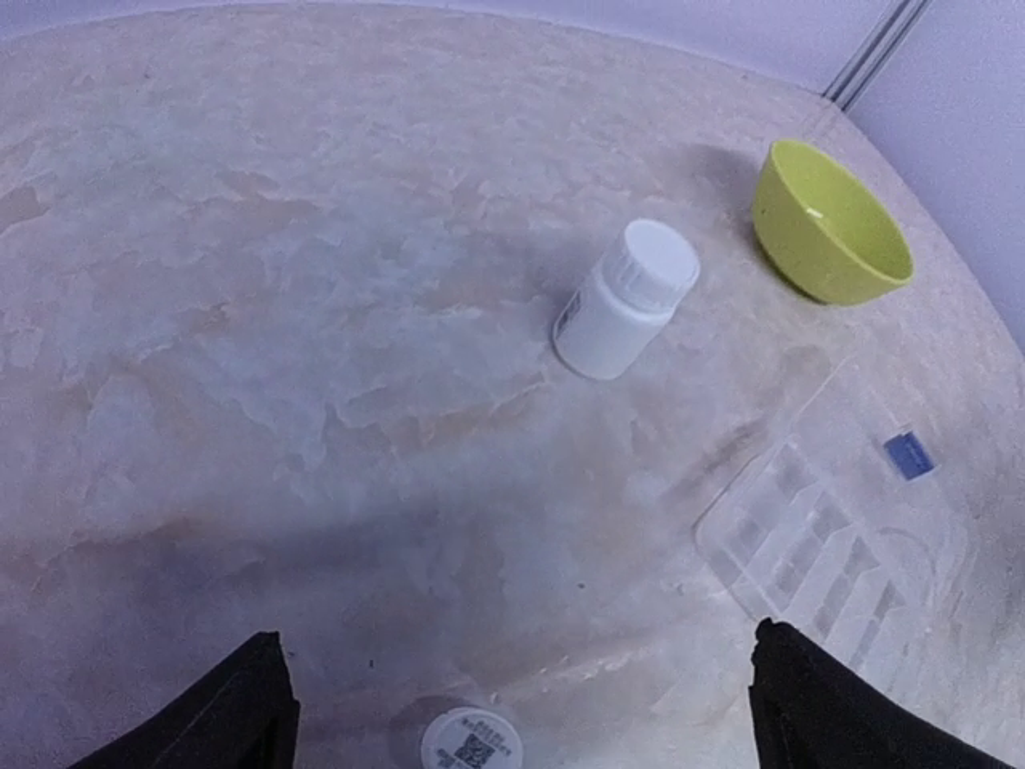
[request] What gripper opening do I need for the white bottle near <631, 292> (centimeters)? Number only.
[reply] 3.1
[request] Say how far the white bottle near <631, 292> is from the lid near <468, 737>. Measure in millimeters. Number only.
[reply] 139
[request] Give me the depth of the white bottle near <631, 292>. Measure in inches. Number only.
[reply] 6.9
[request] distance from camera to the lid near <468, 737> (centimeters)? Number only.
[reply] 12.8
